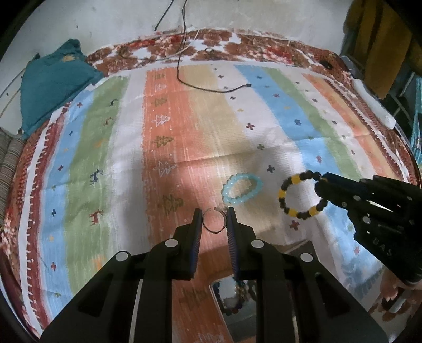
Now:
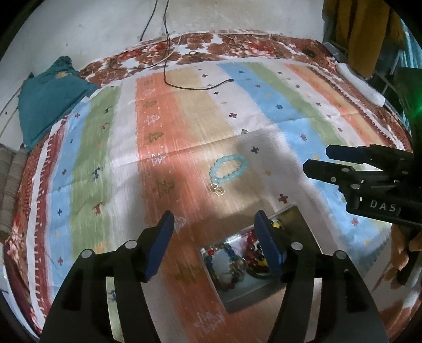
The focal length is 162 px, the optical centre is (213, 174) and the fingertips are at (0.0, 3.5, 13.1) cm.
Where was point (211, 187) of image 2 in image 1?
[222, 208]
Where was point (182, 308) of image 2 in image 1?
[184, 328]
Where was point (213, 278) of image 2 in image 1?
[219, 302]
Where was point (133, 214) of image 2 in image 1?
[135, 231]
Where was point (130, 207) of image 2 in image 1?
[132, 221]
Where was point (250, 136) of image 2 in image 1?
[267, 153]
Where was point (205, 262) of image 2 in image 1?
[212, 287]
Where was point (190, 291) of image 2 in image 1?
[193, 314]
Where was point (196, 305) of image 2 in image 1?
[197, 327]
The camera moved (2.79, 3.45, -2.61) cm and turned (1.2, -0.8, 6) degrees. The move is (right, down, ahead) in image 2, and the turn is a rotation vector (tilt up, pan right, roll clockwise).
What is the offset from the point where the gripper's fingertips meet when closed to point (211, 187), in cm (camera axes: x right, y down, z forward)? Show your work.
In image 1: (222, 208)
Lens distortion: small
With the camera's turn undone = (222, 208) rotated by (-1.2, 0.8, -6) degrees = (228, 210)
Disparity in y = 210 − 187 = 23 px
Pixels from centre = 210 − 174 = 36 px
Depth = (focal length × move down − pixels from centre × move ahead) ÷ disparity = (162 × 3.45 − 36 × (-2.61)) ÷ 23 = (558.9 − (-93.96)) ÷ 23 = 652.86 ÷ 23 = 28.4 cm
Right of the camera = (x − centre x) × depth ÷ focal length = (211 − 213) × 28.4 ÷ 162 = -0.4 cm
Down from the camera = (y − centre y) × depth ÷ focal length = (187 − 174) × 28.4 ÷ 162 = 2.3 cm
From the fingertips = (right, down, depth) − fingertips = (-0.4, 2.3, 28.4) − (0.0, 3.5, 13.1) = (-0.4, -1.2, 15.3) cm
Would the fingertips close on that exact spot? no
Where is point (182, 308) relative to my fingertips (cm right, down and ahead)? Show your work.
In image 1: (184, 328)
Lens distortion: too large to triangulate
Estimated depth ≈ 16.9 cm
Right of the camera ≈ -4.5 cm
Down from the camera ≈ 19.0 cm
From the fingertips = (right, down, depth) − fingertips = (-4.5, 19.0, 16.9) − (0.0, 3.5, 13.1) = (-4.5, 15.5, 3.8) cm
Would the fingertips close on that exact spot? no
